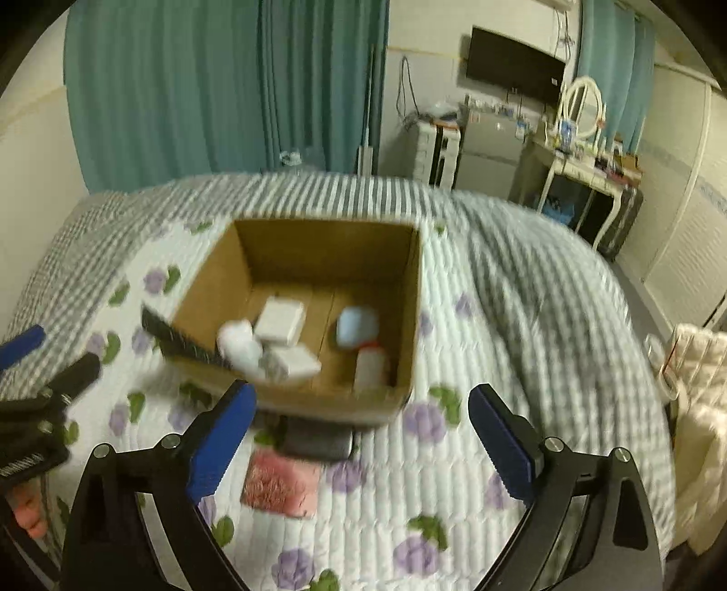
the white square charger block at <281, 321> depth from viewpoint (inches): 12
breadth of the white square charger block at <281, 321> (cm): 5
